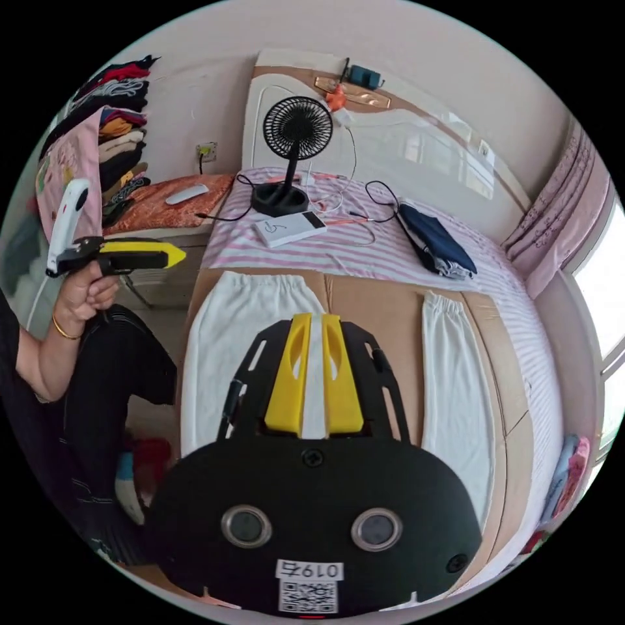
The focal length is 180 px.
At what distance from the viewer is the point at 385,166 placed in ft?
2.780

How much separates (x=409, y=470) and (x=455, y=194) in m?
1.768

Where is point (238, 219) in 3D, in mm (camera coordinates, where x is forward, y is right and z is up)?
(604, -280, 373)

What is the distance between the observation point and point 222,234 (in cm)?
57.2

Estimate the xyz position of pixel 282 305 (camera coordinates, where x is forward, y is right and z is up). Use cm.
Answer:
(42.9, -7.2, 2.9)

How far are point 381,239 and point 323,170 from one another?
557 millimetres

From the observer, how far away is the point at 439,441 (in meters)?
0.362

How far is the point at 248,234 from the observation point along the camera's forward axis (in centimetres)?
57.3

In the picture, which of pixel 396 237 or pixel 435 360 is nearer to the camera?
pixel 435 360

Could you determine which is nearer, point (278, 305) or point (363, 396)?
point (363, 396)

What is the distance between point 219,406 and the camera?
316 millimetres

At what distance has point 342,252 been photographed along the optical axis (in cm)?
64.7

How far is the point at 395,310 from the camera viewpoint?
548 mm

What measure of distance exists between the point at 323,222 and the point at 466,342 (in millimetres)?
734

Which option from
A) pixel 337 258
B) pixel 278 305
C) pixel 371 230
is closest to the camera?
pixel 278 305

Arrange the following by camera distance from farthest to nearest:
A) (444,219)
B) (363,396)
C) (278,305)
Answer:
(444,219), (278,305), (363,396)

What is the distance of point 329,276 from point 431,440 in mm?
541

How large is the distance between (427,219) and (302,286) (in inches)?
34.50

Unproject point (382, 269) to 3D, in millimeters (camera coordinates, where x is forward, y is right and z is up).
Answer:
(649, 263, 180)

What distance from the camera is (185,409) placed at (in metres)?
0.282

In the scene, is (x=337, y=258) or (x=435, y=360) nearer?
(x=435, y=360)

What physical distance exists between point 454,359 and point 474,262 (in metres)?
0.896

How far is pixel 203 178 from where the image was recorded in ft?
2.713
